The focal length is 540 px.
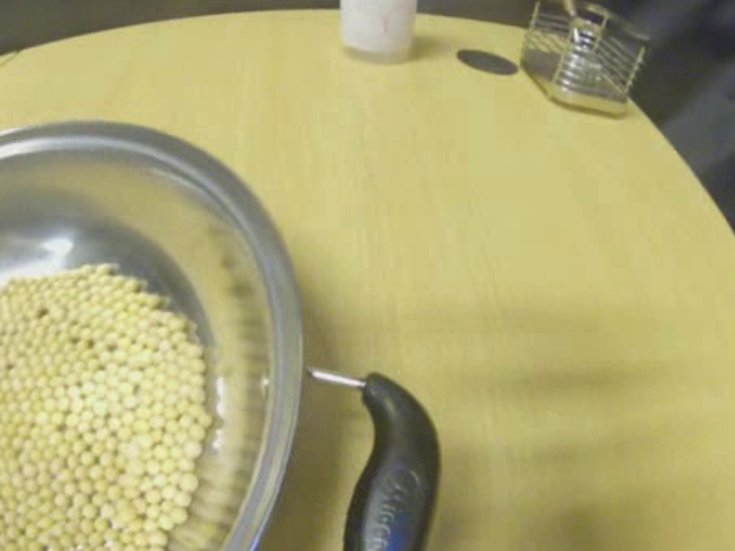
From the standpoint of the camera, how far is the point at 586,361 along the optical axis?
23.4 centimetres

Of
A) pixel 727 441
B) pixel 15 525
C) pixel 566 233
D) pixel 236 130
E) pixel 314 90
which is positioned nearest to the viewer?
pixel 15 525

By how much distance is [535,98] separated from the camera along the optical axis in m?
0.412

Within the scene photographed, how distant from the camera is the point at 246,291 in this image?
177mm

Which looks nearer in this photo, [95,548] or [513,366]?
[95,548]

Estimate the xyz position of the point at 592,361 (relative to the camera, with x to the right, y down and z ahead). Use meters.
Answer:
(0.110, 0.041, 0.235)

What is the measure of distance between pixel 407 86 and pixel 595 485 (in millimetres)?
342

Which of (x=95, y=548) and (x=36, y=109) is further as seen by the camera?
(x=36, y=109)

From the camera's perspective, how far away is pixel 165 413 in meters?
0.188

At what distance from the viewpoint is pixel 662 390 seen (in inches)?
9.01

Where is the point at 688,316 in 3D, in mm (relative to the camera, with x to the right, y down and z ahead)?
(189, 12, 266)

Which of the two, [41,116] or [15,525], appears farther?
[41,116]

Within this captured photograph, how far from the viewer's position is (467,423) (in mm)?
206

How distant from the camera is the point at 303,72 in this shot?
1.320ft

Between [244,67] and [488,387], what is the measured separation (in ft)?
1.158

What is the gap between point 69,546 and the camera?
0.147 metres

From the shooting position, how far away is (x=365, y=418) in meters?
0.204

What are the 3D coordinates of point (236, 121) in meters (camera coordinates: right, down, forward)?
(-0.084, -0.126, 0.343)

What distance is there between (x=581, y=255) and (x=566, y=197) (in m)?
0.057

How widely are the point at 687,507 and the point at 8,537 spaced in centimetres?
30.0

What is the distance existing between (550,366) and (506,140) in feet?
0.659

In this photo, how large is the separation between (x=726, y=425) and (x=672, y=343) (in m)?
0.058

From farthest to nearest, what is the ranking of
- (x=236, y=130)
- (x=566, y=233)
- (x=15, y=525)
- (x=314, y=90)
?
(x=314, y=90) > (x=236, y=130) > (x=566, y=233) > (x=15, y=525)
